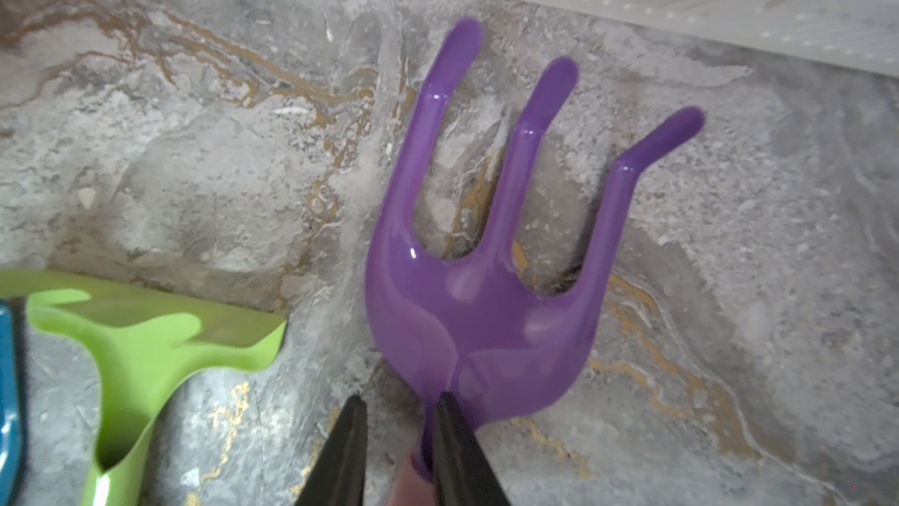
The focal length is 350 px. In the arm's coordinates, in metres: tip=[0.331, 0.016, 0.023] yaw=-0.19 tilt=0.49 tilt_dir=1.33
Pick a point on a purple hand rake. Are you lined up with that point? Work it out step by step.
Purple hand rake: at (468, 320)
Spot straight below the gripper: (404, 389)
Error right in the picture ≈ 0.018 m
Error up in the picture ≈ 0.023 m
Picture right, in the arm's axes = (cos(yaw), sin(yaw)) = (cos(-0.19), sin(-0.19)) = (0.982, -0.189)
Picture up, in the arm's axes = (-sin(yaw), cos(yaw)) = (0.189, 0.982)
Move = error right × picture right + error up × picture up = 0.018 × (0.982, -0.189) + 0.023 × (0.189, 0.982) = (0.022, 0.019) m
Goal = tip + move = (0.331, 0.016) + (0.022, 0.019) = (0.353, 0.035) m
Length of the move = √(0.022² + 0.019²) = 0.029 m
Lined up (within 0.02 m)? 0.029 ≥ 0.02, so no
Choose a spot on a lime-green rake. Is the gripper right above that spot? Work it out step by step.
Lime-green rake: at (142, 335)
Spot straight below the gripper: (404, 389)
Error right in the picture ≈ -0.073 m
Error up in the picture ≈ 0.020 m
Picture right, in the arm's axes = (cos(yaw), sin(yaw)) = (cos(-0.19), sin(-0.19)) = (0.982, -0.189)
Picture up, in the arm's axes = (-sin(yaw), cos(yaw)) = (0.189, 0.982)
Move = error right × picture right + error up × picture up = -0.073 × (0.982, -0.189) + 0.020 × (0.189, 0.982) = (-0.068, 0.033) m
Goal = tip + move = (0.331, 0.016) + (-0.068, 0.033) = (0.263, 0.049) m
Length of the move = √((-0.068)² + 0.033²) = 0.076 m
Lined up (within 0.02 m)? 0.076 ≥ 0.02, so no
